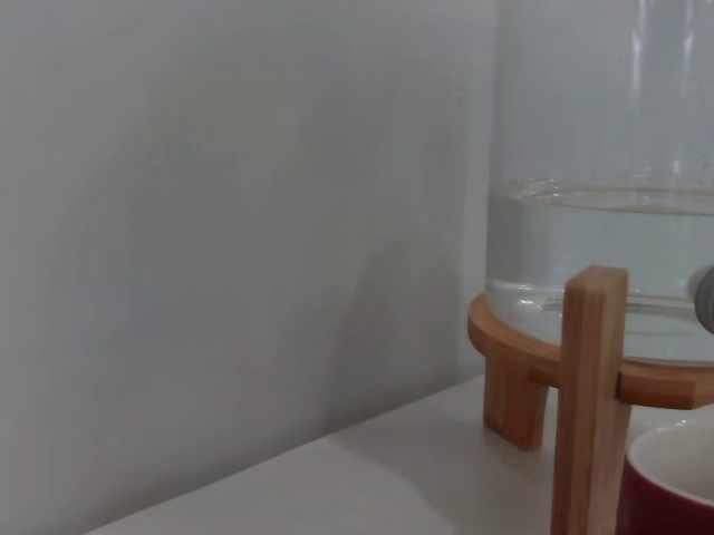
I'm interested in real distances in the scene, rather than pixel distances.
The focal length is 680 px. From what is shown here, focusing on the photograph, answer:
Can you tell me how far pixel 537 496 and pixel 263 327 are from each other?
0.171 m

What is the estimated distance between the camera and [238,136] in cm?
34.8

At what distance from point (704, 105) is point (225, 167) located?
0.707 feet

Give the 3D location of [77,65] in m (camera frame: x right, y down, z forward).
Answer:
(-0.116, -0.088, 0.293)

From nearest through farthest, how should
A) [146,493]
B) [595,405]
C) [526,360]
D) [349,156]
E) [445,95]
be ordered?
[595,405], [526,360], [146,493], [349,156], [445,95]

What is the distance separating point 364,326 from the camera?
431 mm

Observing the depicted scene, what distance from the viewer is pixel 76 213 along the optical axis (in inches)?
12.00

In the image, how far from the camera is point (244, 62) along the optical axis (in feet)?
1.122

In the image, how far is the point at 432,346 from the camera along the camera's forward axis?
0.475 metres

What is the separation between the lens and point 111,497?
34.2 centimetres

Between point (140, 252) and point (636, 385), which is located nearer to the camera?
point (636, 385)

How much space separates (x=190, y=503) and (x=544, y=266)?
0.213 metres

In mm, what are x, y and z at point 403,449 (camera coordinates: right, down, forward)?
(32, 105, 400)

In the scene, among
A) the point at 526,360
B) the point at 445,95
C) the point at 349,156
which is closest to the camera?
the point at 526,360

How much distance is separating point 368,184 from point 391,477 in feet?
0.558

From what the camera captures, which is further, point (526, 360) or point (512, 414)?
point (512, 414)

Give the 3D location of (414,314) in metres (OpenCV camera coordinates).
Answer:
(0.044, 0.030, 0.458)

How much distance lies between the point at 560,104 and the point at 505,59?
0.115 feet

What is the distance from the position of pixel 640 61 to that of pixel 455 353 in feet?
0.894

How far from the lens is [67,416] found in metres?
0.320

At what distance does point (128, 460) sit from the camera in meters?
0.345

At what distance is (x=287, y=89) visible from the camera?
36.0 centimetres
